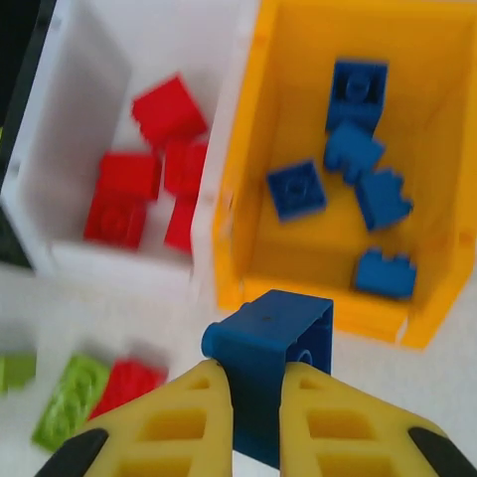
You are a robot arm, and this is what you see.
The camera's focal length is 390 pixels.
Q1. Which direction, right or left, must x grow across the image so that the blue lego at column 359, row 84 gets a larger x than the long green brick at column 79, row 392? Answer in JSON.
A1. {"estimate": "right"}

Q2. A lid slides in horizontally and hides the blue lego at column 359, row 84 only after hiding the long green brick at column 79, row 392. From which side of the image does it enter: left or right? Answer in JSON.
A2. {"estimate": "left"}

